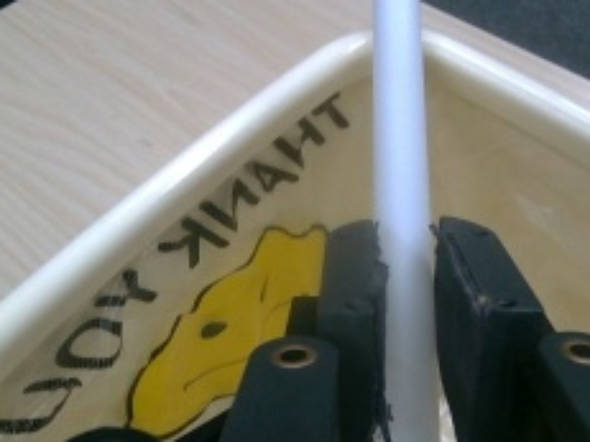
Q1. Need depth of the point at (200,118) from the camera. I need it in m.
A1. approximately 0.343 m

Q2. how far the point at (52,200) from the straw at (402,175)
I need it in m.
A2. approximately 0.265 m

Q3. Could you work out the distance between the point at (476,435) and the point at (75,106), in m?
A3. approximately 0.342 m

Q4. Which sits further from the lens, the point at (118,210) or the point at (75,106)?
A4. the point at (75,106)

Q5. Does the point at (164,67) lie beyond 0.5 m of the camera? Yes or no?
A5. no

Q6. I want to know how far the point at (131,417) is from the point at (200,118). I need it in m.
A6. approximately 0.218 m

Q7. Which is farther from the spot the photo was taken from, the point at (476,435) or the straw at (402,175)?
A7. the straw at (402,175)

Q8. Please report the distance between the lens and the point at (131,417). I need it in m.
A8. approximately 0.159 m

